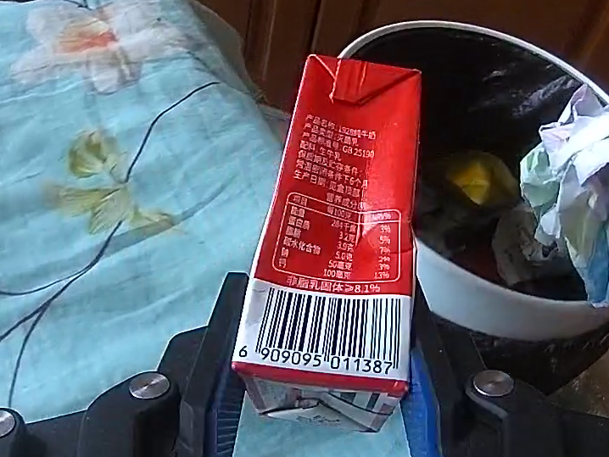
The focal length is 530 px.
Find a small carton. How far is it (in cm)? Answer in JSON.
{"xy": [324, 332], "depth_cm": 9.3}
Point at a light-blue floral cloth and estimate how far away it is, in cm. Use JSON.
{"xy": [51, 202], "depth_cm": 20.2}
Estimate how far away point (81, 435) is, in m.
0.064
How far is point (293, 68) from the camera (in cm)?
82.3
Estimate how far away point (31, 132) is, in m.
0.225
